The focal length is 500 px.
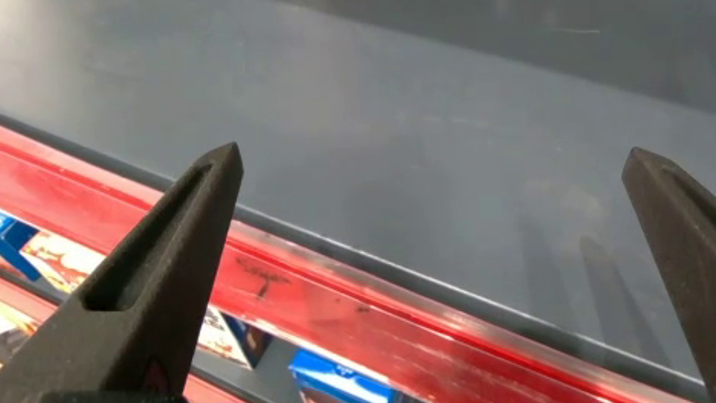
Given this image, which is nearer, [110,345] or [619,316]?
[110,345]

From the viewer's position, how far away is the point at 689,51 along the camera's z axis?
23.9cm

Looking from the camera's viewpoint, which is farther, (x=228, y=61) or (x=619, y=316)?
(x=228, y=61)

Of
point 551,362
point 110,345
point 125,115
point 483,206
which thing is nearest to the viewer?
point 110,345

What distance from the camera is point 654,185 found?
10.4cm

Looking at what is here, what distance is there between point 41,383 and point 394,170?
0.149 metres

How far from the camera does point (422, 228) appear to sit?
0.184 metres

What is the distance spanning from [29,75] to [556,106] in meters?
0.247

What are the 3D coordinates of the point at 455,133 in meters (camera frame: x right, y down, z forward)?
(0.042, -0.029, 0.211)

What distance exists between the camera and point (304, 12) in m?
0.273

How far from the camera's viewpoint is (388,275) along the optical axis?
0.570ft

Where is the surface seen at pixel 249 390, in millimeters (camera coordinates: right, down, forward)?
(-116, 204, 563)

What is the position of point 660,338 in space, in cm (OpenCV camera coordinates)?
(9.6, 4.3, 15.2)

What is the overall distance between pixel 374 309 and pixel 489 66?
0.135 metres

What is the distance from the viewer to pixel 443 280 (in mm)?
171

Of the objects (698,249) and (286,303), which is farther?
(286,303)

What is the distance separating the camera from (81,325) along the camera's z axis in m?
0.074

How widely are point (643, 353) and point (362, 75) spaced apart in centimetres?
16.4

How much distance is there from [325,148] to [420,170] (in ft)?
0.134

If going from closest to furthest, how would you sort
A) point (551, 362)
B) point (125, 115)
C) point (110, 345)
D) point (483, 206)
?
point (110, 345) < point (551, 362) < point (483, 206) < point (125, 115)

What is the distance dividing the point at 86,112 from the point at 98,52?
0.145 feet

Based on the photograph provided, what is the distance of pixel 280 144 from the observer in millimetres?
213

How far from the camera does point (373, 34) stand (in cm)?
25.8
